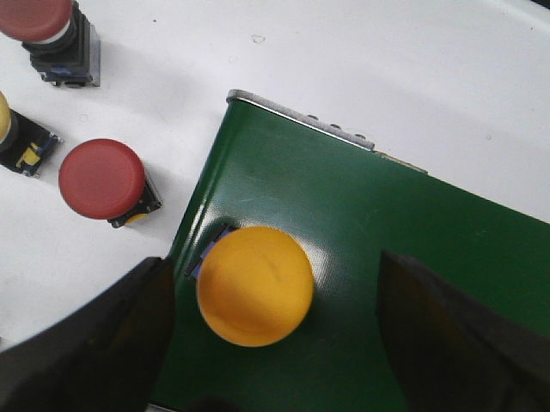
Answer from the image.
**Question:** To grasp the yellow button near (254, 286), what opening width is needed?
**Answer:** About 3.8 centimeters

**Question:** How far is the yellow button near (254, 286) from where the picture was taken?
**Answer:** About 13.0 centimeters

